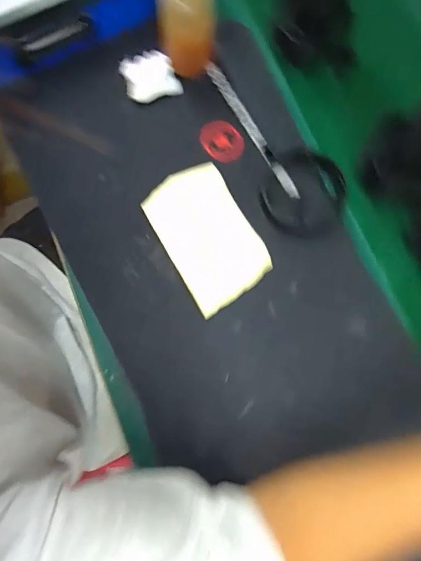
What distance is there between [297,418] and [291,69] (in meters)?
0.469

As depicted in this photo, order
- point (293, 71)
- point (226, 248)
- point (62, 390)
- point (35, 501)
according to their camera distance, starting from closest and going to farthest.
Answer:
point (35, 501) < point (62, 390) < point (226, 248) < point (293, 71)

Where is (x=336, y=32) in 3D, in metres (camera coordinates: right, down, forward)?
(0.167, -0.329, 0.522)

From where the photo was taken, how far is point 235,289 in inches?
17.95

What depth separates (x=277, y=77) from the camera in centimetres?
54.5

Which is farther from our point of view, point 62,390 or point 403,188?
point 403,188

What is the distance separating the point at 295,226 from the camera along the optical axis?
1.513 feet

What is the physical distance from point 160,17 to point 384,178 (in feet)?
1.098

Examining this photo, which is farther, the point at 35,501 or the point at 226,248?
the point at 226,248

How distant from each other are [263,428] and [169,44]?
0.478 m

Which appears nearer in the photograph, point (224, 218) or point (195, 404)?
point (195, 404)

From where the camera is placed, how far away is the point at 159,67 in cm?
52.2

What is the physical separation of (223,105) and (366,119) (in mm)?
191

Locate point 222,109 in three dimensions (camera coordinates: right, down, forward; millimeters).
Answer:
(16, -230, 530)

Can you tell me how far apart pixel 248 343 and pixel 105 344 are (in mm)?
163

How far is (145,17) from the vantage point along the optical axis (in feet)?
1.613

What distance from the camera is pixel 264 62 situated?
1.796 feet

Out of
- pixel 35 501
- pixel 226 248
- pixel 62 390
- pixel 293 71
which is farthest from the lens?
pixel 293 71

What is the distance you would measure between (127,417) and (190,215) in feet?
0.798

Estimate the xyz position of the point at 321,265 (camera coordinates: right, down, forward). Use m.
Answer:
(0.129, -0.018, 0.454)

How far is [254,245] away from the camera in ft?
1.535

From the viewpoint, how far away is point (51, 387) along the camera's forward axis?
40.8cm

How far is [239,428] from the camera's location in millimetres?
421
